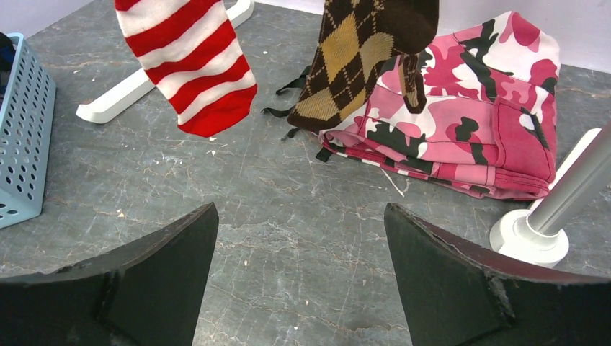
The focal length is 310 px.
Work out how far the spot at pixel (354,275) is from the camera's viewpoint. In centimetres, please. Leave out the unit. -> 30.3
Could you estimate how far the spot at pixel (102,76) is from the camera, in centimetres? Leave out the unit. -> 51.7
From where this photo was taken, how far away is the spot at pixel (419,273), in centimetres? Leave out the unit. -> 10.4
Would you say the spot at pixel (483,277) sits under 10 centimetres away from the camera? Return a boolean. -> True
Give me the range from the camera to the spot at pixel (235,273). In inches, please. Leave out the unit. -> 12.2
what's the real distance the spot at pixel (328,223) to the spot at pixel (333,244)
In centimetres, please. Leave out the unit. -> 2.4
